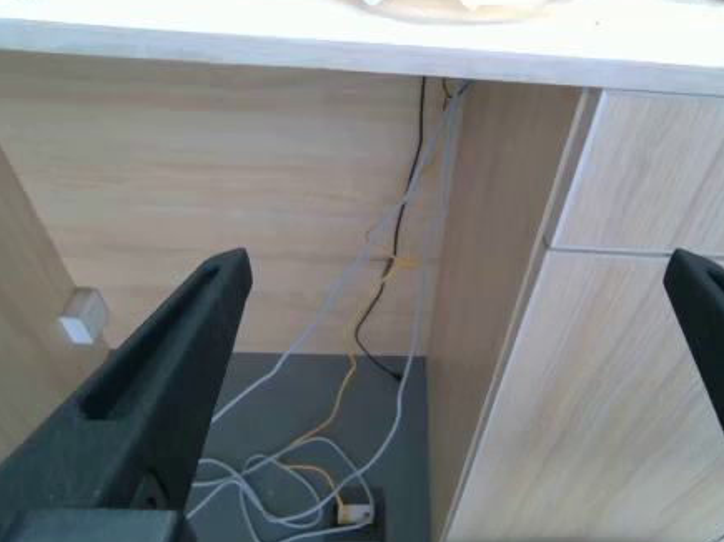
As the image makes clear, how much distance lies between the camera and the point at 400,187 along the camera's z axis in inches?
38.81

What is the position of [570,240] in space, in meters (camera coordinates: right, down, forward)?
(0.154, -0.022, 0.401)

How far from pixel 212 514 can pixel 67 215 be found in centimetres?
62.2

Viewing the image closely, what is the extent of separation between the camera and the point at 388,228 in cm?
105.4

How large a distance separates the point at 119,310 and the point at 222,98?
60.0 centimetres

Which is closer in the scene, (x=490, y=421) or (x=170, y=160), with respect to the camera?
(x=490, y=421)

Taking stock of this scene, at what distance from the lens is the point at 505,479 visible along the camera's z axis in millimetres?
695

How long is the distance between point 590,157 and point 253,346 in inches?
42.90

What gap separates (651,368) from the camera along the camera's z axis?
0.51 metres

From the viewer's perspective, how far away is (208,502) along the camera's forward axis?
44.26 inches

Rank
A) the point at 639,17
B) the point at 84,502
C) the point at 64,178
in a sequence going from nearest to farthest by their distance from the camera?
the point at 84,502, the point at 639,17, the point at 64,178

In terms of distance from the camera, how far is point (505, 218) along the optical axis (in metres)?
0.52

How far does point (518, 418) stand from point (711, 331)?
51.0 centimetres

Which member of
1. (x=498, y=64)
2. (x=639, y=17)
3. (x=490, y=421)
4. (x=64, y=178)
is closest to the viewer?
(x=498, y=64)

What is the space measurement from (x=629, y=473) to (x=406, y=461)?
1.827ft

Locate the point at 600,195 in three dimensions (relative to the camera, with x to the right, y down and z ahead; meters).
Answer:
(0.163, -0.052, 0.370)

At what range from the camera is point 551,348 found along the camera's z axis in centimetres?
49.4

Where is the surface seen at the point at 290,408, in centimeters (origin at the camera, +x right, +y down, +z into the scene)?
(-15.1, 30.1, 124.6)

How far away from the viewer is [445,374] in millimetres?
909

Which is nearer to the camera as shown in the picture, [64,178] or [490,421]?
[490,421]

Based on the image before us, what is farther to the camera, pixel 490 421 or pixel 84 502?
pixel 490 421

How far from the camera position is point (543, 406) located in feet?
1.86

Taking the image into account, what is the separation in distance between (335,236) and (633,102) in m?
0.79
